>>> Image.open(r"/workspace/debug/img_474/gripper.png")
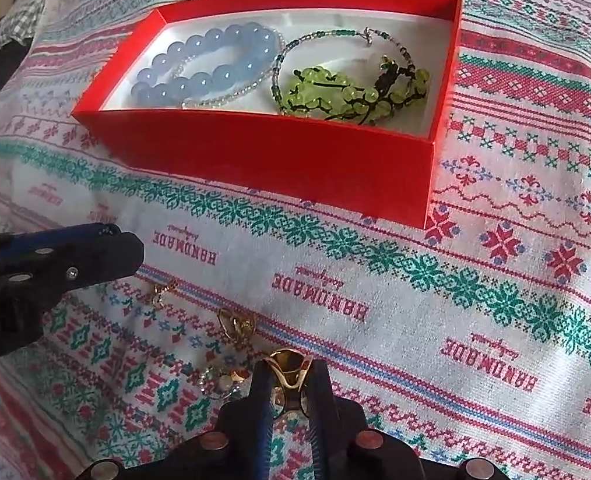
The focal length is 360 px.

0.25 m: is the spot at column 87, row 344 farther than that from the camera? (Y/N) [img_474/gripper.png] N.
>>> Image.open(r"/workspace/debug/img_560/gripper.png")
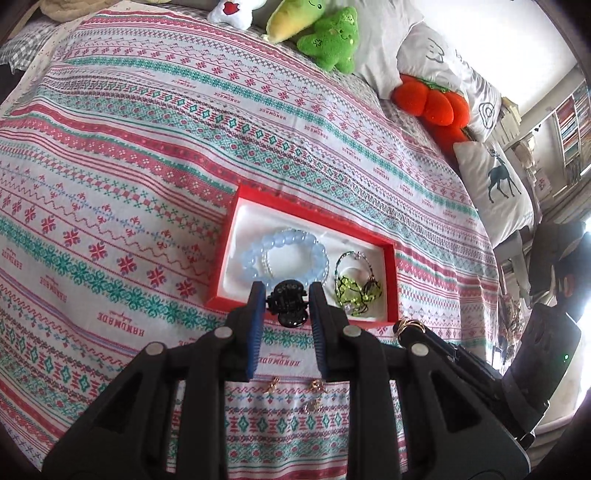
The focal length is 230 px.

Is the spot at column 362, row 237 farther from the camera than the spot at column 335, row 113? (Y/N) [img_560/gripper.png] N.
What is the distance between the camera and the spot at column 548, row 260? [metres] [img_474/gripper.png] 0.116 m.
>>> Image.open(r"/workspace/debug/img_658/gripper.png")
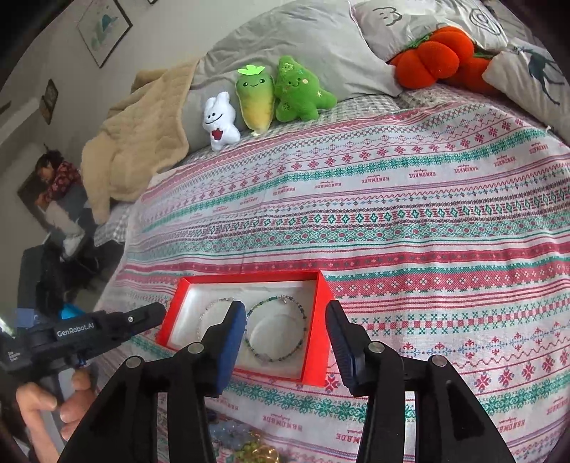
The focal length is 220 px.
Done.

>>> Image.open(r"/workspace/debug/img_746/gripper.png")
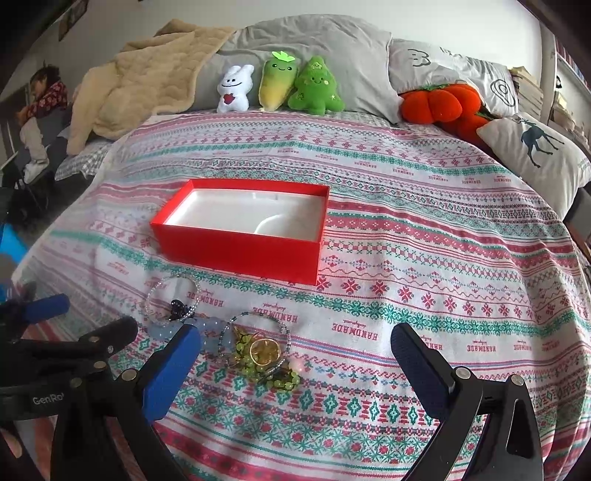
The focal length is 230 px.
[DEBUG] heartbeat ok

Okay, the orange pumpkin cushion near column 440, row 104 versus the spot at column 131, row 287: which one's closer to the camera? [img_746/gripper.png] The spot at column 131, row 287.
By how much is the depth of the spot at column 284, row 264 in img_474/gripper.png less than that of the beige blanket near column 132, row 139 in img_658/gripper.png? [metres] 0.580 m.
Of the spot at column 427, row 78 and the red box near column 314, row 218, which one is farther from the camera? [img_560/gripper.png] The spot at column 427, row 78.
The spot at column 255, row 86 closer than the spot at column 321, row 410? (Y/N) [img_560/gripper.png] N.
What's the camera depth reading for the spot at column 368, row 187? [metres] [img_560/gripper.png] 0.341 m.
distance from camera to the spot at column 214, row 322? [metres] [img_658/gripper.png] 0.215 m.
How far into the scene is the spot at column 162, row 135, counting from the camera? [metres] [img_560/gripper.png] 0.198 m.
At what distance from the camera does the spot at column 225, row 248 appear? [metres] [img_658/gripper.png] 0.317 m.
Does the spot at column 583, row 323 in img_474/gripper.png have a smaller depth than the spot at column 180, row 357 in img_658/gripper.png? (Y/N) N.
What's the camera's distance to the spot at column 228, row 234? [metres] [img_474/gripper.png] 0.158 m.
